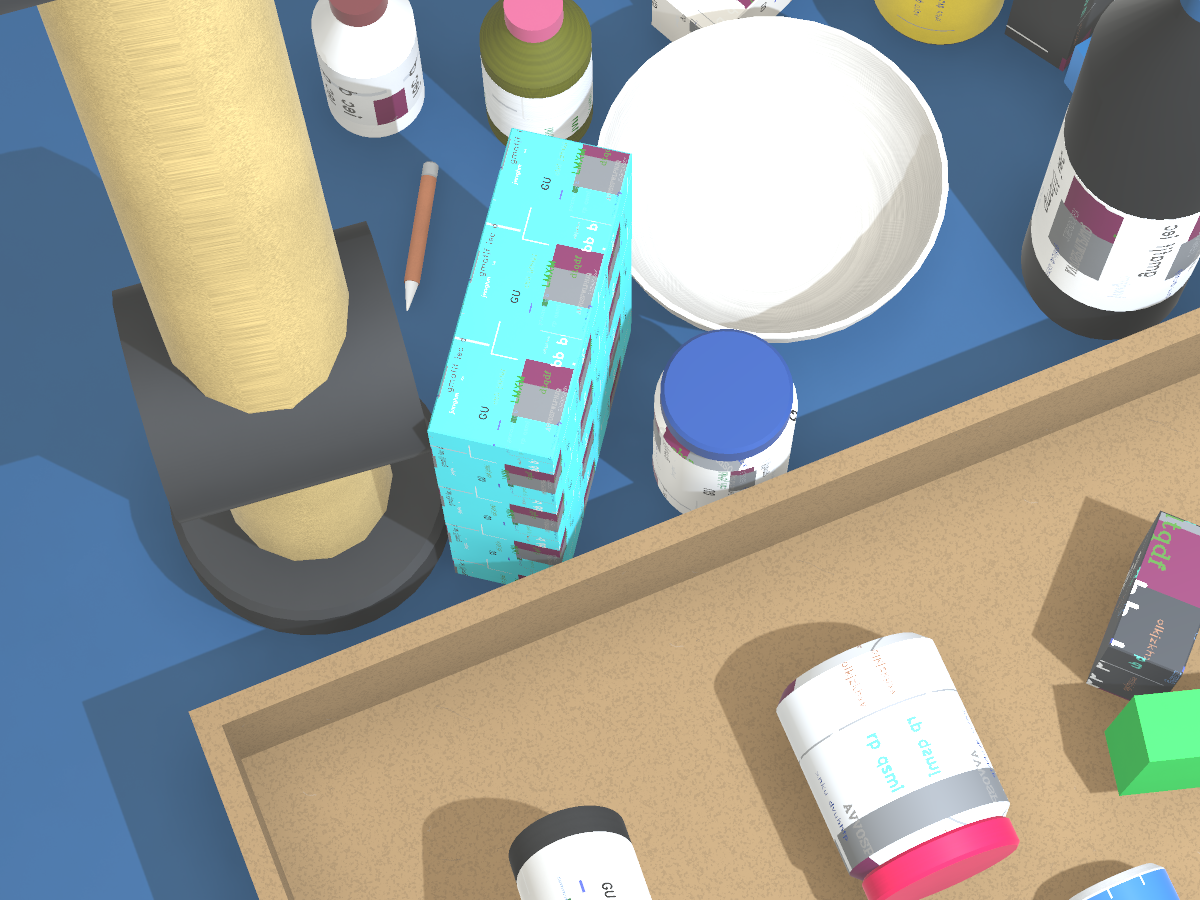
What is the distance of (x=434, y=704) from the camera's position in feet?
4.64

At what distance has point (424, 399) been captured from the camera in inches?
57.94

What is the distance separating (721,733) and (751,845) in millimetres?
58

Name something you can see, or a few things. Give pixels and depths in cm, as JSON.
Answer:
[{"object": "bowl", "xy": [777, 177], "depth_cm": 150.8}, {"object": "jar", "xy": [897, 768], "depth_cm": 131.6}]

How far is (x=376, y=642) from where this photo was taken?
1351 millimetres

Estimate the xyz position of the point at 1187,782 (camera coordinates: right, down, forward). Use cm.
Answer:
(28.5, 16.1, 136.4)

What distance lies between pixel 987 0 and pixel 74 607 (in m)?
0.58

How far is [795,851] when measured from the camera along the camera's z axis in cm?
138.8

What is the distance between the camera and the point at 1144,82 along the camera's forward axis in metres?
1.25

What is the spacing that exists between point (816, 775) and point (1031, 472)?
217mm

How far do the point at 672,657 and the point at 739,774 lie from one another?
0.07m

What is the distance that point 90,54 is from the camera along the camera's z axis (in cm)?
100.0

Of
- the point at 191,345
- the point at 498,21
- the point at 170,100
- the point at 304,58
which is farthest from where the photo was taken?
the point at 304,58

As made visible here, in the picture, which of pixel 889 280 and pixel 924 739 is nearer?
pixel 924 739

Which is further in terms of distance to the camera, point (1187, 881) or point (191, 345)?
point (1187, 881)

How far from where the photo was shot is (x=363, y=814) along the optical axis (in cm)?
139.6

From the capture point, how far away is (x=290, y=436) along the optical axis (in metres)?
1.23

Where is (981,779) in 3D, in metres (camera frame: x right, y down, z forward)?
(0.180, 0.155, 1.325)
